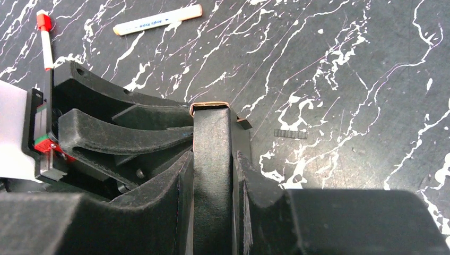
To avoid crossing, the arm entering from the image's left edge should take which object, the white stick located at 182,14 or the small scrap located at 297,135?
The white stick.
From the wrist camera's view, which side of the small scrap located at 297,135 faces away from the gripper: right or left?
Right.
